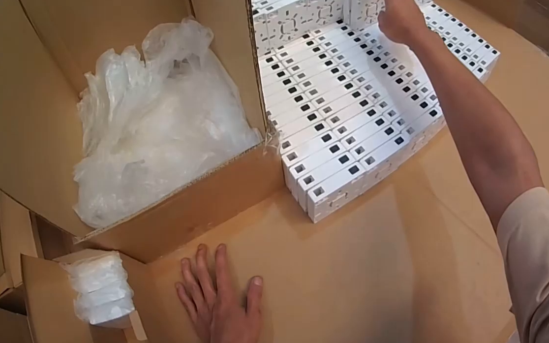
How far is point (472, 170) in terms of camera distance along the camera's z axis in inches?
11.12

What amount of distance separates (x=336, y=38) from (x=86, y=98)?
481mm

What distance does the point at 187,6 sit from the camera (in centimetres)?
45.1

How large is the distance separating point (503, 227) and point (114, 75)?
0.518m

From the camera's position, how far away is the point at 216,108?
47.9cm

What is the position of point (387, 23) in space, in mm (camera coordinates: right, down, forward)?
(178, -234, 417)

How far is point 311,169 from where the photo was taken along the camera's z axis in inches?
16.15

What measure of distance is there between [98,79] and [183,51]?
0.149 meters

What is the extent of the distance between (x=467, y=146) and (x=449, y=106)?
0.200 ft

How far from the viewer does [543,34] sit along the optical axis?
0.984 m

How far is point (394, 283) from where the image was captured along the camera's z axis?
39.7 centimetres

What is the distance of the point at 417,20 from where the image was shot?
1.268 feet

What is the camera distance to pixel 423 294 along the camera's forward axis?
385 mm

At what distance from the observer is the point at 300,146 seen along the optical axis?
1.402ft

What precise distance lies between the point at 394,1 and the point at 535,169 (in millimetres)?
341

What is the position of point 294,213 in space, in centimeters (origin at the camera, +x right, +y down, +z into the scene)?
(3.0, 6.7, 47.4)

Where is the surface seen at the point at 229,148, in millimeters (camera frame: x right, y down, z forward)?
(-70, -34, 464)
